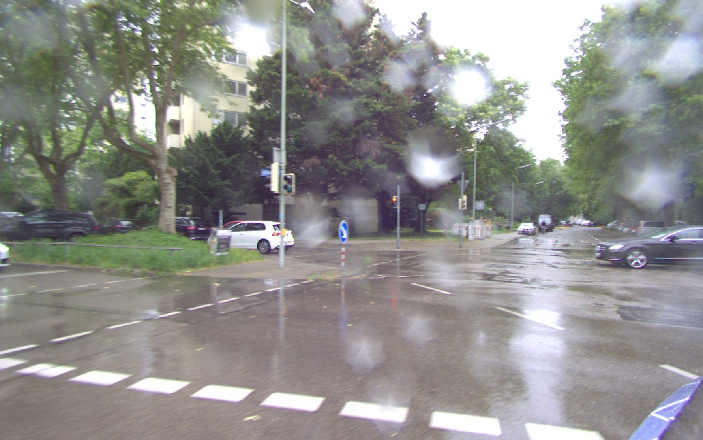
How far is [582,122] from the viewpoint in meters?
31.5

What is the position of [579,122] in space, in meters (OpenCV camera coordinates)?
(18.71, -7.67, 32.33)

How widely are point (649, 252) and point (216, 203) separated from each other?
25529 mm

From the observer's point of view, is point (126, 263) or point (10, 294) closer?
point (10, 294)

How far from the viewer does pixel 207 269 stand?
11.9 meters

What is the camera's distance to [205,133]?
29.8m

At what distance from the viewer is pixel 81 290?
27.7ft

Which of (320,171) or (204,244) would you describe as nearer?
(204,244)

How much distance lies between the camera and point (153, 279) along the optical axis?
1148cm

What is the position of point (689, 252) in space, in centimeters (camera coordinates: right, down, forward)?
(1061, 98, 1239)

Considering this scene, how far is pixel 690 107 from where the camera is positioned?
2948cm

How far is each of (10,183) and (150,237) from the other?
65564 mm

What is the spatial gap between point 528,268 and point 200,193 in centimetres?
2296

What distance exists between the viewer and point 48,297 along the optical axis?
25.0 ft

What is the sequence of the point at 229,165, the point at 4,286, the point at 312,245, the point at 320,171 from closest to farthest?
the point at 4,286 < the point at 312,245 < the point at 320,171 < the point at 229,165

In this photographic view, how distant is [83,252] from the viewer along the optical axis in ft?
40.3

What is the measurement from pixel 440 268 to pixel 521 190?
207 feet

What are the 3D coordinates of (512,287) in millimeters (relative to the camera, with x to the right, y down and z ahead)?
(3626, 1466, 8864)

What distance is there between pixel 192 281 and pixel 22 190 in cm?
8015

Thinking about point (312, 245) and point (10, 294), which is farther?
point (312, 245)

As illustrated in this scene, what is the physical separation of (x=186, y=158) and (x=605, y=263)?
88.2 feet

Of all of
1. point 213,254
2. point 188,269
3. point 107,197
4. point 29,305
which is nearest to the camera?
point 29,305

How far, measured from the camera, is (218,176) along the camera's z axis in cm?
2930
